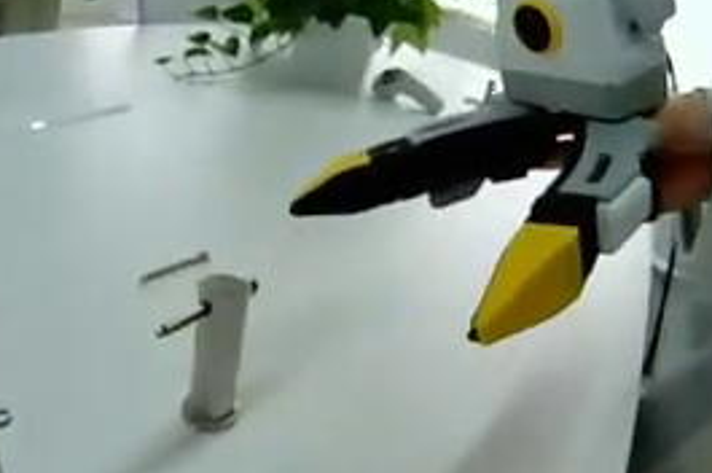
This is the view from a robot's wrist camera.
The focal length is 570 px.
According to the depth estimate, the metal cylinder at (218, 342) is 8.3 inches from the camera.
